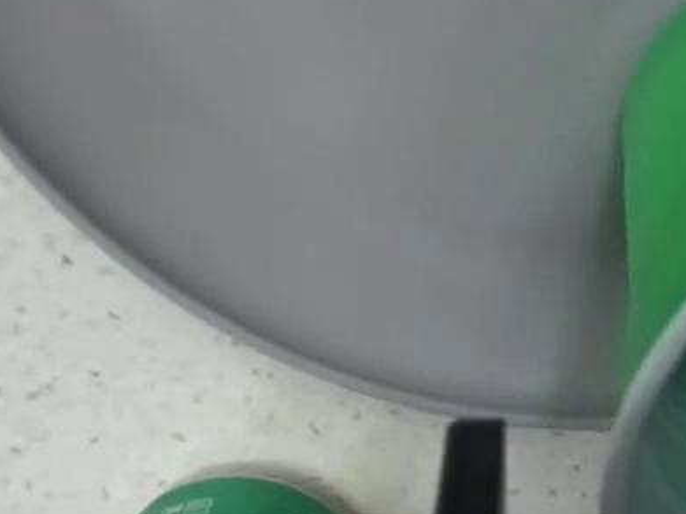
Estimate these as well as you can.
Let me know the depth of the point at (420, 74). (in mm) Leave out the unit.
245
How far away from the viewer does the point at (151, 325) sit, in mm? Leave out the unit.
279
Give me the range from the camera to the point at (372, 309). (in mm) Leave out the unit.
263
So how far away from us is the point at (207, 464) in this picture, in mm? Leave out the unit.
294
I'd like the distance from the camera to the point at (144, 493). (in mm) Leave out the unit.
299
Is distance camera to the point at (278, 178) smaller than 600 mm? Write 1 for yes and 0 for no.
1
